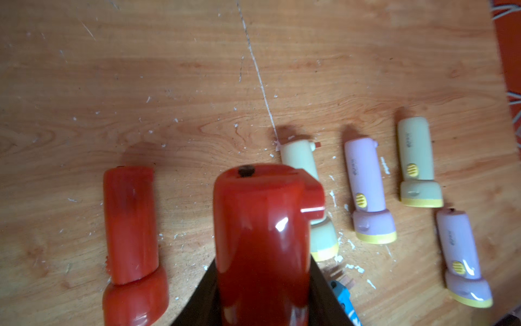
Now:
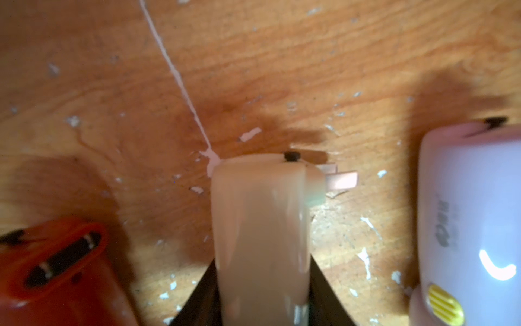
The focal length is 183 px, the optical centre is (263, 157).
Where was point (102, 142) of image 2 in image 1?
[243, 133]
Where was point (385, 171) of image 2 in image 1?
[335, 156]
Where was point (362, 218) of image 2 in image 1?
[329, 175]
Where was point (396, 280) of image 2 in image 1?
[346, 209]
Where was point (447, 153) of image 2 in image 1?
[350, 145]
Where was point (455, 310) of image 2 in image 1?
[363, 200]
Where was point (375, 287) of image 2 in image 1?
[338, 212]
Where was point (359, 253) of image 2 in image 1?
[330, 192]
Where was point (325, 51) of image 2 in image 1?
[313, 115]
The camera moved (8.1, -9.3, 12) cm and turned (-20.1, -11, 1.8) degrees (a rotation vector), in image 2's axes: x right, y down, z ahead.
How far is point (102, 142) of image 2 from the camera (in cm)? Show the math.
Match in image 1: (243, 133)
Lens distortion: small
Corrected for the turn = (243, 133) rotated by (20.1, 11, -1.8) degrees = (276, 62)
Parallax in x = 276 - 102 = 174 px
Pixels from centre = 276 - 263 = 13 px
Depth = (focal length * move right - pixels from centre * move ahead) / parallax = (183 * 8.1 - 13 * 12) / 174 = (1482.3 - 156) / 174 = 1326.3 / 174 = 7.6 cm
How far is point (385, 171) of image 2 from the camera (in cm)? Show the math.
Match in image 1: (335, 156)
Lens distortion: small
Corrected for the turn = (335, 156) rotated by (20.1, 11, -1.8) degrees = (386, 81)
Parallax in y = 81 - 171 = -90 px
Pixels from centre = 81 - 157 = -76 px
Depth = (focal length * move down - pixels from centre * move ahead) / parallax = (183 * (-9.3) - (-76) * 12) / (-90) = (-1701.9 - (-912)) / (-90) = -789.9 / (-90) = 8.8 cm
